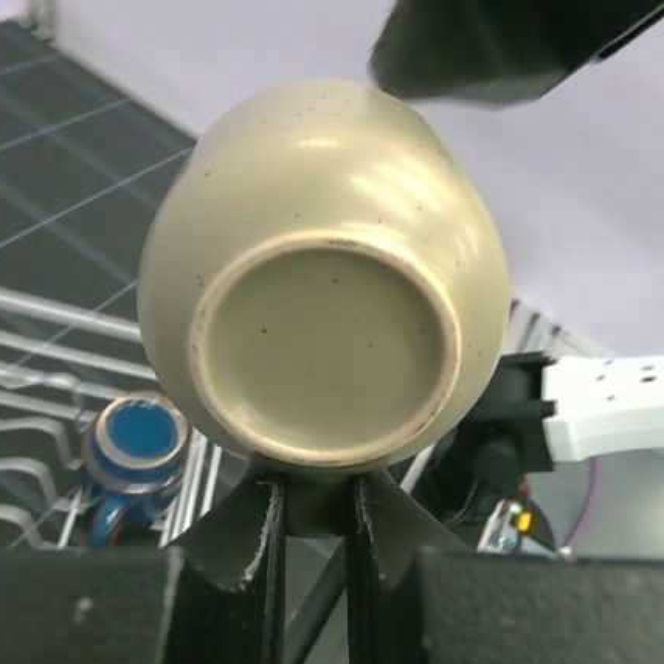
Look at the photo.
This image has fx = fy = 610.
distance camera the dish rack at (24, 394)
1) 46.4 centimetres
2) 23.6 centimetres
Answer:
1
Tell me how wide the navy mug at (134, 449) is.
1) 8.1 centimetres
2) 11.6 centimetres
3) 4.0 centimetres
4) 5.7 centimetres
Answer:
4
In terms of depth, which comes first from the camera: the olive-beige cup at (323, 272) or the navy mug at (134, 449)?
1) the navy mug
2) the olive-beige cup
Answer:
2
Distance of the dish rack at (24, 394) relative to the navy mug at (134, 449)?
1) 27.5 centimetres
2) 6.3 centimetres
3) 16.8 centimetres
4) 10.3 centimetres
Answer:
3
